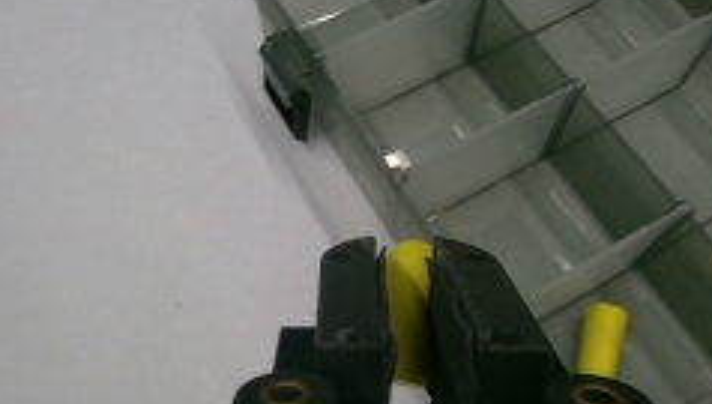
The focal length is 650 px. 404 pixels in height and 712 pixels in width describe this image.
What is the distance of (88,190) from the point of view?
0.755ft

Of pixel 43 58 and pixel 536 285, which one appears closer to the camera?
pixel 536 285

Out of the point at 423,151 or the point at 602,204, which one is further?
the point at 423,151

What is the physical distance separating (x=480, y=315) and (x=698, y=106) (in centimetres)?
20.9

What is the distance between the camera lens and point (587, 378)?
0.069 meters

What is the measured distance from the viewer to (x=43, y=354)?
0.202 metres

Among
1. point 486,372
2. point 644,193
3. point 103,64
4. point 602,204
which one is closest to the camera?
point 486,372

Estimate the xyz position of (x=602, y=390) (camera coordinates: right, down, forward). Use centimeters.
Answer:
(2.5, 2.0, 6.7)

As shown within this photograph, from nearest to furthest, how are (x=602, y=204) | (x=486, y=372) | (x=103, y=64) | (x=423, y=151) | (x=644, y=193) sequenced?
(x=486, y=372), (x=644, y=193), (x=602, y=204), (x=423, y=151), (x=103, y=64)

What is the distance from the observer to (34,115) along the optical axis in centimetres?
24.6

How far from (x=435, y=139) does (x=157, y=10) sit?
128 mm

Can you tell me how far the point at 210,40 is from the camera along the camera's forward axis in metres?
0.262

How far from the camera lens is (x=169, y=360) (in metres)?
0.201

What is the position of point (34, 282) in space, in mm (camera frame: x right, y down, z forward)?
(-108, 27, 214)

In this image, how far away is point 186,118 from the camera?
245mm

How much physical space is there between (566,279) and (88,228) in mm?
158

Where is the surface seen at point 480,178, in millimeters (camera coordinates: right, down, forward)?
(41, -8, 216)

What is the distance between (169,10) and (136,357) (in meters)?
0.145

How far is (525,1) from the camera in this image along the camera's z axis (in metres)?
0.240

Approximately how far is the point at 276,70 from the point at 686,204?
129mm

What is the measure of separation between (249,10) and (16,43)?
3.75 inches

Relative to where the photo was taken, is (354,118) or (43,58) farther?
(43,58)

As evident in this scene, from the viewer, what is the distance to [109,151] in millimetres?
238
